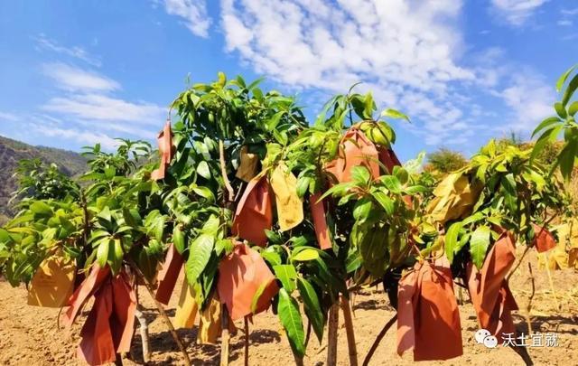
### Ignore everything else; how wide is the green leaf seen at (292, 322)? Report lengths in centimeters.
around 4.8 centimeters

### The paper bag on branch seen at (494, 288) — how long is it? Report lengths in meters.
around 0.293 meters

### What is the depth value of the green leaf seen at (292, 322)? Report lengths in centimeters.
around 165.3 centimeters

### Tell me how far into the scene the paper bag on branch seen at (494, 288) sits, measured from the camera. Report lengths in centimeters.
around 177.7 centimeters

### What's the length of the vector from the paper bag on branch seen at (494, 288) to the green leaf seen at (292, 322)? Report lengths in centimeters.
around 56.7 centimeters

